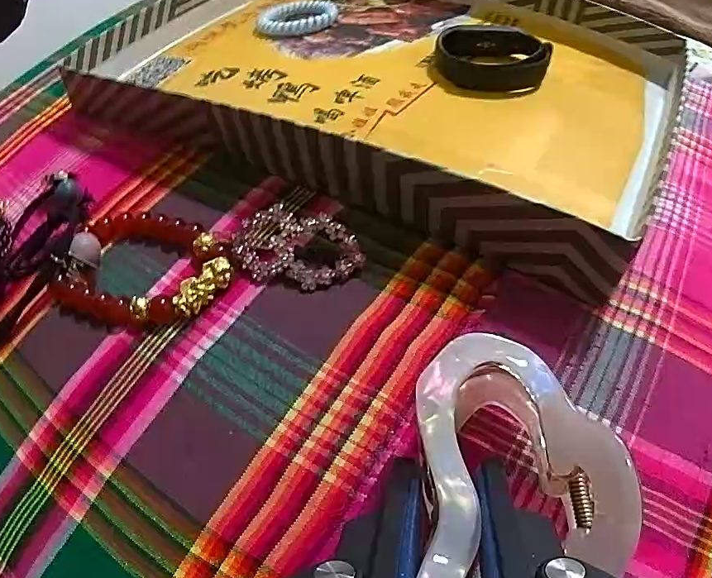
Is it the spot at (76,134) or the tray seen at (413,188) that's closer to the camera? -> The tray seen at (413,188) is closest.
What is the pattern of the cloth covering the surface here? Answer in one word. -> Plaid
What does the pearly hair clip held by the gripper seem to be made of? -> Shiny plastic
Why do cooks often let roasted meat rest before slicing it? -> Resting helps the meat hold on to its juices when it is cut.
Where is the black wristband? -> In the shallow box
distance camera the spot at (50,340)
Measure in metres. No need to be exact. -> 0.17 meters, roughly.
